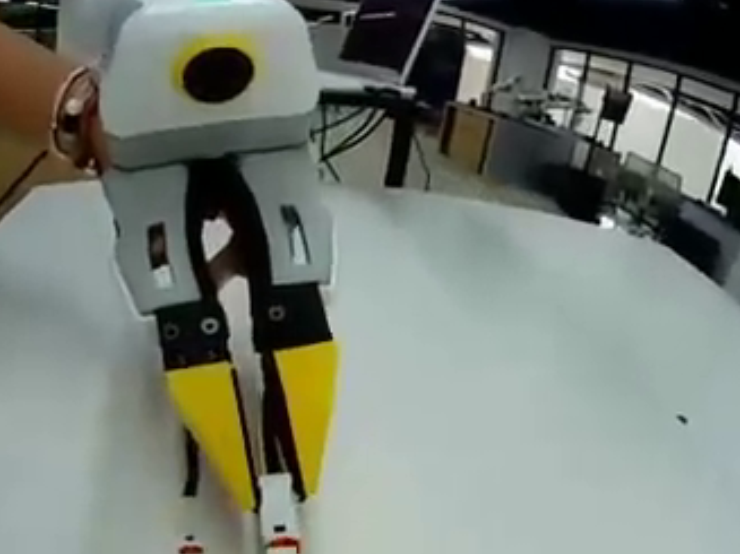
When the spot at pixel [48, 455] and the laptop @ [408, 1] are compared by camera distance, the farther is the laptop @ [408, 1].
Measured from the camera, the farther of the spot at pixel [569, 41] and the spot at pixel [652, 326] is the spot at pixel [569, 41].
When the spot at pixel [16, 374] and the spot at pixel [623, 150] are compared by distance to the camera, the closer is the spot at pixel [16, 374].
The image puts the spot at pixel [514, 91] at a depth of 5334 mm.
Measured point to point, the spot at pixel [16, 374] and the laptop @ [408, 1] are 692 mm apart.
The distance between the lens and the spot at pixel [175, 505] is 171 mm.
